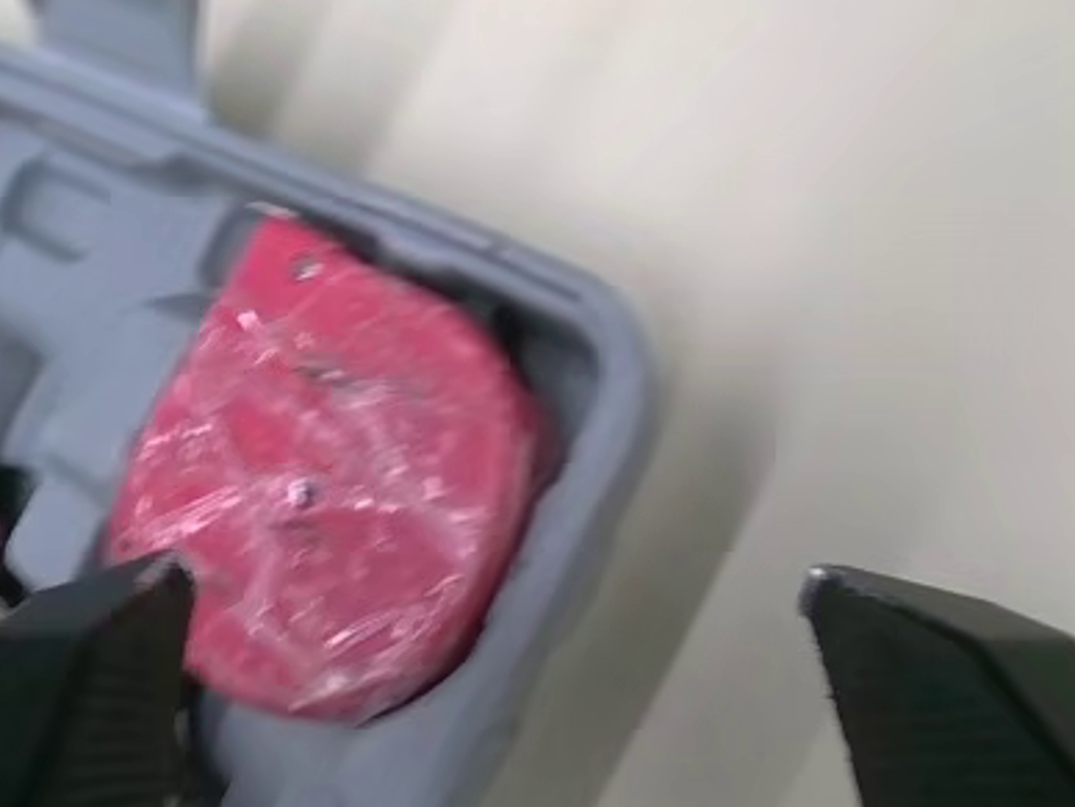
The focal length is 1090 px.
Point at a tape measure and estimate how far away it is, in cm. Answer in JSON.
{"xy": [328, 495], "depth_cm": 13.4}
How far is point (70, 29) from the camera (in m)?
0.161
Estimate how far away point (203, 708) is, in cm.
15.5
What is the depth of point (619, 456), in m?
0.119
